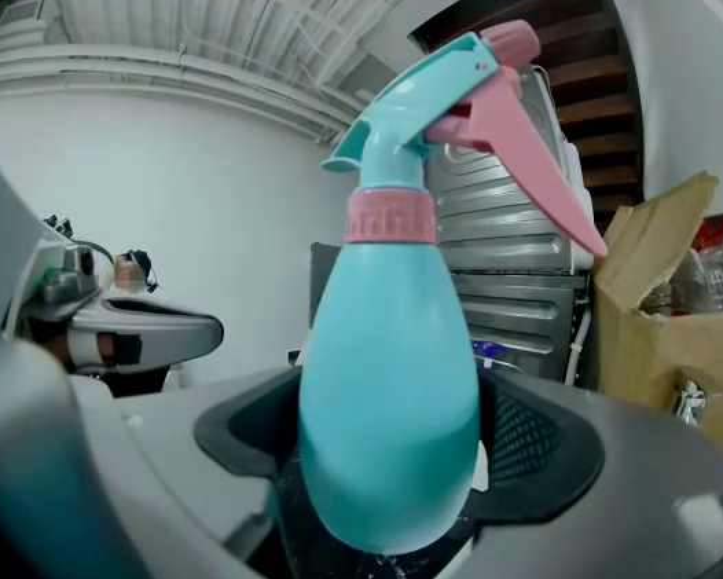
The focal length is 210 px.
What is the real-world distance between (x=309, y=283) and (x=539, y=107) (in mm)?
1884

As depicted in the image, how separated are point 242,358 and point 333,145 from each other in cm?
227.5

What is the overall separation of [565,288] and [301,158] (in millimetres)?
2242

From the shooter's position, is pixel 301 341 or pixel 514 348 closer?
pixel 514 348

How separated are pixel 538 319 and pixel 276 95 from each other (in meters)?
2.169

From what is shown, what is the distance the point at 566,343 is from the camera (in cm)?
37.3

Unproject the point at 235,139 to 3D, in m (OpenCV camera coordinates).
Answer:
(-1.153, -1.279, 1.445)

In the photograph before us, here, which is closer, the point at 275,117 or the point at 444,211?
the point at 444,211

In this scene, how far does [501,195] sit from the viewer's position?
498 mm

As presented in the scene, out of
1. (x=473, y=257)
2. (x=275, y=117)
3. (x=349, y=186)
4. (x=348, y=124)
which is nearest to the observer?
(x=473, y=257)

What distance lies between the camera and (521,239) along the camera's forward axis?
463 millimetres

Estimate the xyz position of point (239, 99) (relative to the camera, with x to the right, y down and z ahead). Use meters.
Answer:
(-1.111, -1.582, 1.259)

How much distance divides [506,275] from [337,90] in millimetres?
1820

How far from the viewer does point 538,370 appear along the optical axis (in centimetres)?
42.9

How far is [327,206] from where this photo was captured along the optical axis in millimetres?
2046

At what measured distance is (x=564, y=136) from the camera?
0.368m

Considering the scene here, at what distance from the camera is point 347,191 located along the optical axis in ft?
7.075

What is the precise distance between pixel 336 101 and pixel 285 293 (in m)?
1.792

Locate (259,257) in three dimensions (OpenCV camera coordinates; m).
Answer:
(-0.893, -0.261, 1.722)

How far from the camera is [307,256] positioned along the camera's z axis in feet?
6.503

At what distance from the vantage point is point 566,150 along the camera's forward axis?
14.72 inches

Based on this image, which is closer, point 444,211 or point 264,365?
point 444,211

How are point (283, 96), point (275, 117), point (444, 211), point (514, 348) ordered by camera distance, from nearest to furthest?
point (514, 348)
point (444, 211)
point (283, 96)
point (275, 117)
